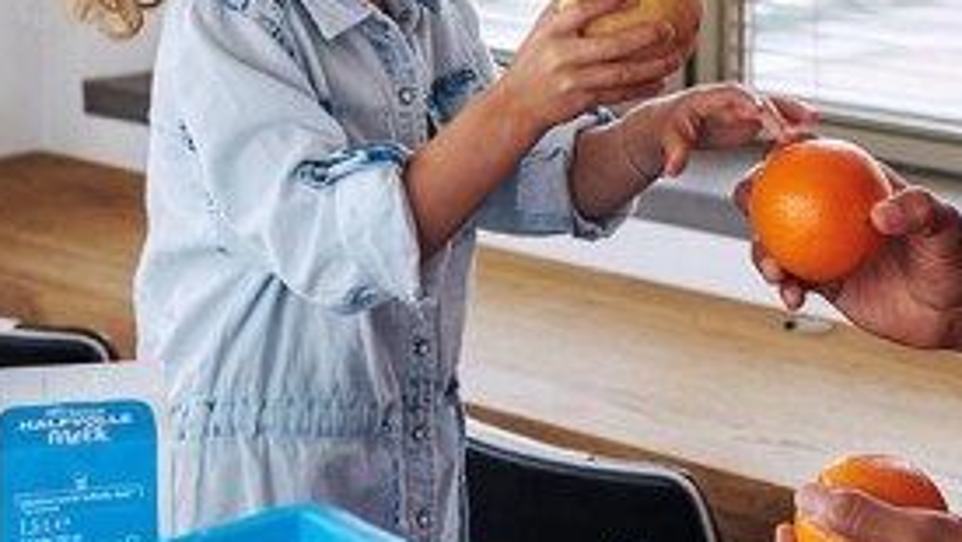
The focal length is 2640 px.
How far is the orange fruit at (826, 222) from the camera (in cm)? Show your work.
Endpoints: (743, 191), (892, 191)
Real span ≈ 9.4 cm
Apparent span = 892 − 743 = 149 px
Distance from the camera = focal length × real span / apparent span = 2640 × 9.4 / 149 = 166.6 cm
